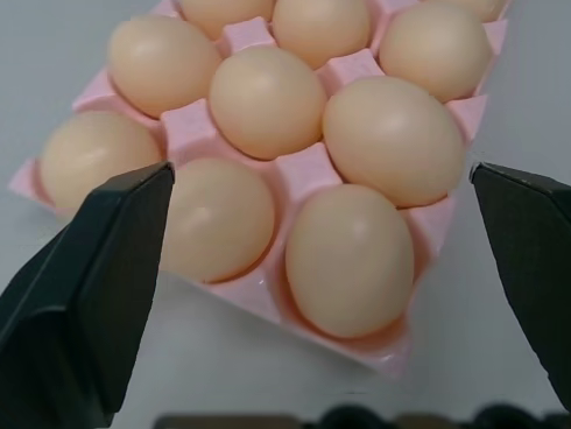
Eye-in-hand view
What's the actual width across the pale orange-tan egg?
Around 3.6 cm.

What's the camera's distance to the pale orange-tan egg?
Around 12.0 cm.

